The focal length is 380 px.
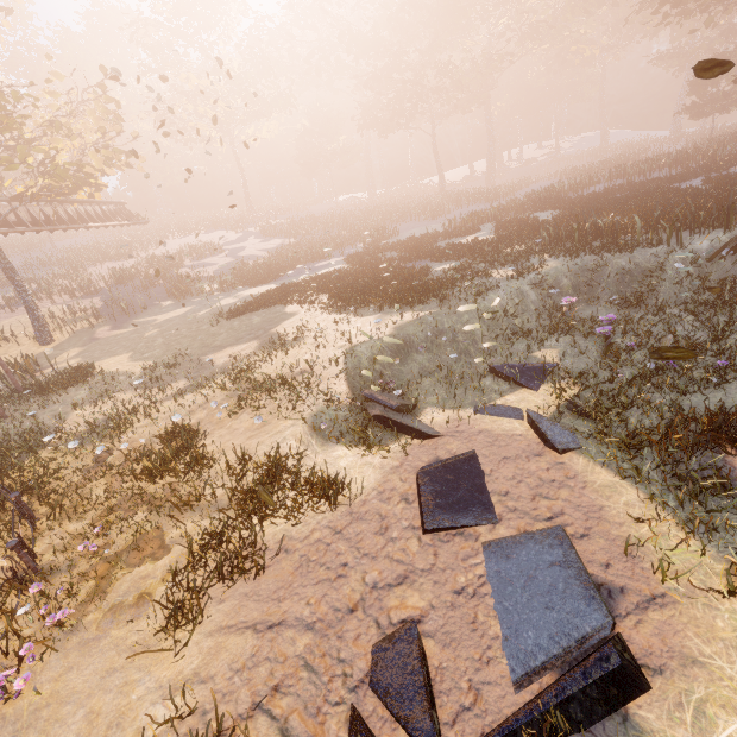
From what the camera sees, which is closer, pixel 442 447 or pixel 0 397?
pixel 442 447

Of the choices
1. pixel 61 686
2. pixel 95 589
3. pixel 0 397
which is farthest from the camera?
pixel 0 397

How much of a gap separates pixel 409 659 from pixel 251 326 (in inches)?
580

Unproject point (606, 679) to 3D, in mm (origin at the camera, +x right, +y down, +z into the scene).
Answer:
(2153, 2813, 3426)

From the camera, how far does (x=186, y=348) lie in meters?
16.2

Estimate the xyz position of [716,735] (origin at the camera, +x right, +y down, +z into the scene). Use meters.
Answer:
(2.84, 3.00, 3.10)

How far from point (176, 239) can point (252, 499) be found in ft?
165

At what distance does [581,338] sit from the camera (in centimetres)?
1000

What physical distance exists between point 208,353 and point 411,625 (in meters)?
13.4

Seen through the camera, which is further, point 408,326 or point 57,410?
point 57,410

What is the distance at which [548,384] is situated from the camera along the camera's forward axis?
8391mm

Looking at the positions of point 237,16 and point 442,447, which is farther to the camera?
point 237,16

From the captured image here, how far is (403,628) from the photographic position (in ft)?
14.2

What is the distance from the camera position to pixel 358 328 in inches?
477

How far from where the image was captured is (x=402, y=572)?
5.11 m

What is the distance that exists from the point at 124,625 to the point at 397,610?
3.67 m

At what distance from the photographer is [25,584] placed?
597 centimetres

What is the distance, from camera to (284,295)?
743 inches

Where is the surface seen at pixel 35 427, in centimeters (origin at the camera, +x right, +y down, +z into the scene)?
(-1032, 183, 1168)

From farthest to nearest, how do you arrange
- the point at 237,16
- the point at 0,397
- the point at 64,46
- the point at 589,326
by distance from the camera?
the point at 64,46, the point at 237,16, the point at 0,397, the point at 589,326

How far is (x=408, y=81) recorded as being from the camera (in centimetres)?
3920

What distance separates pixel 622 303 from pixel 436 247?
39.6 feet

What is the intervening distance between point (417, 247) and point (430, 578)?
2022cm
